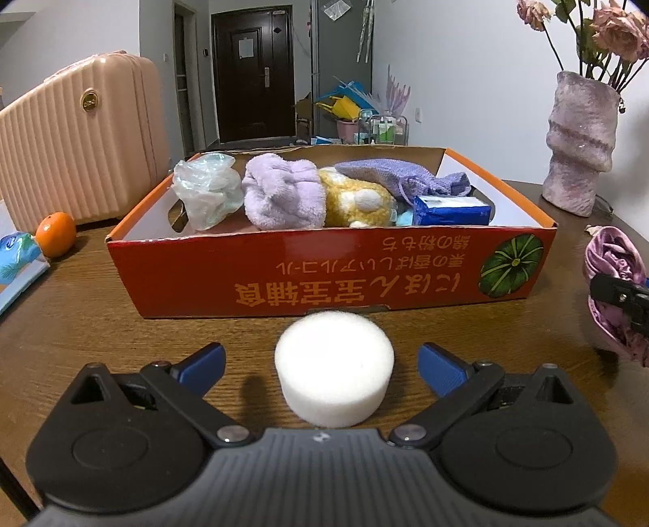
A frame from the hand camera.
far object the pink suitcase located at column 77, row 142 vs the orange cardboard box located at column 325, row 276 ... The pink suitcase
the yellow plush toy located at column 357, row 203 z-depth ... 267 millimetres
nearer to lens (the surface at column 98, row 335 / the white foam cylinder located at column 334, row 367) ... The white foam cylinder located at column 334, row 367
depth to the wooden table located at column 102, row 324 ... 201 millimetres
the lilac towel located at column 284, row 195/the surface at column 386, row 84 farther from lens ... The surface at column 386, row 84
